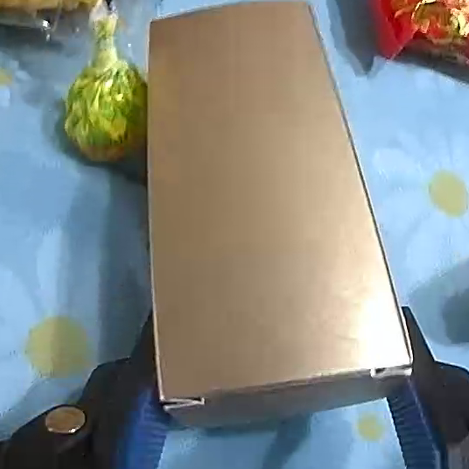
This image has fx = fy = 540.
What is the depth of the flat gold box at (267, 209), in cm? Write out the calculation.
Physical span ≈ 4.3 cm
Endpoints: (148, 225), (368, 197)
Span in pixels = √((368 - 148)² + (225 - 197)²) = 222 px
Depth = focal length · physical span / span in pixels = 540 · 4.3 / 222 = 10.5 cm
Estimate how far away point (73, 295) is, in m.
0.127
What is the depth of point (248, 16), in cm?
13.4
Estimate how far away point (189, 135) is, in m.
0.114
